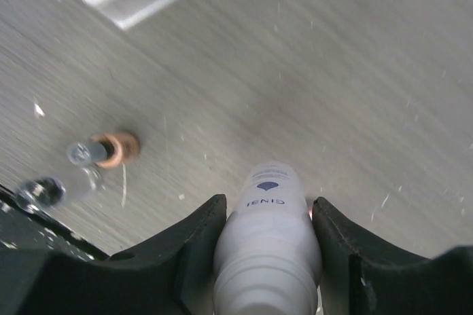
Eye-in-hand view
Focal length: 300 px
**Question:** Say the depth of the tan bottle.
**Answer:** Approximately 29.4 centimetres.

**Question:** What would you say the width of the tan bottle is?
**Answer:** Somewhere near 3.5 centimetres.

